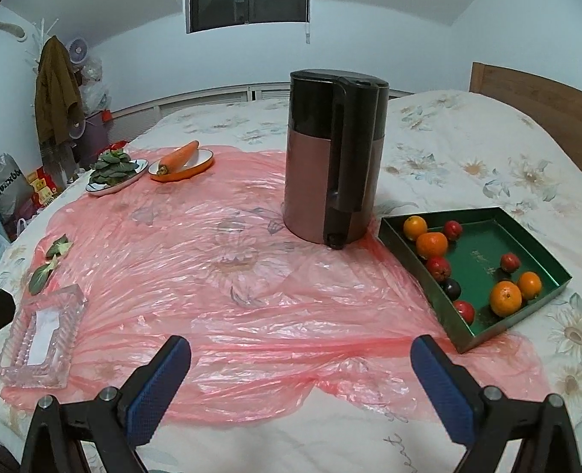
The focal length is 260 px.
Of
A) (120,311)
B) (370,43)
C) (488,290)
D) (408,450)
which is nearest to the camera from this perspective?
(408,450)

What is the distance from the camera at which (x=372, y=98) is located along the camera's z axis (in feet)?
0.692

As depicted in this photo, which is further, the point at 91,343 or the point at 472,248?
the point at 472,248

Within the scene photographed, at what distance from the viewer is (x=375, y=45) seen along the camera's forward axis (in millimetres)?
1548

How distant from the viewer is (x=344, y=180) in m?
0.267

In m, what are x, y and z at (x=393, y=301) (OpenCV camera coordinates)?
(0.111, 0.070, 0.264)

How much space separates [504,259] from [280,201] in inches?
15.23

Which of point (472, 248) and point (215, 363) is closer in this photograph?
point (215, 363)

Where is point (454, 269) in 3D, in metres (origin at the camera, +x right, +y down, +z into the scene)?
(0.227, 0.041, 0.313)

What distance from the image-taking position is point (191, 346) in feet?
0.709

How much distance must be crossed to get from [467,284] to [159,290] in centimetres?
39.1

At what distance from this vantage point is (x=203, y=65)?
1649 millimetres

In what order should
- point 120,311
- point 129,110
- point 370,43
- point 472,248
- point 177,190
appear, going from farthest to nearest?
point 129,110 > point 370,43 > point 177,190 > point 472,248 > point 120,311

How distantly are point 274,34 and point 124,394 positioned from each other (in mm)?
2143

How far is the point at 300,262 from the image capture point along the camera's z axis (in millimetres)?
329

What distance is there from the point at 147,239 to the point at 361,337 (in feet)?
1.118

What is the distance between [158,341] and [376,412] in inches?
8.16

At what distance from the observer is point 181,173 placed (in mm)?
554

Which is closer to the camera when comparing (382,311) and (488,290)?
(382,311)

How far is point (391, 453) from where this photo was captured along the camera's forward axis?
13.1cm

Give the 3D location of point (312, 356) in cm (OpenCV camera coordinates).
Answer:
(1.8, 10.3, 20.9)

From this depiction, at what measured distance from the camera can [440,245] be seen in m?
0.309

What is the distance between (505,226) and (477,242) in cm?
12.2
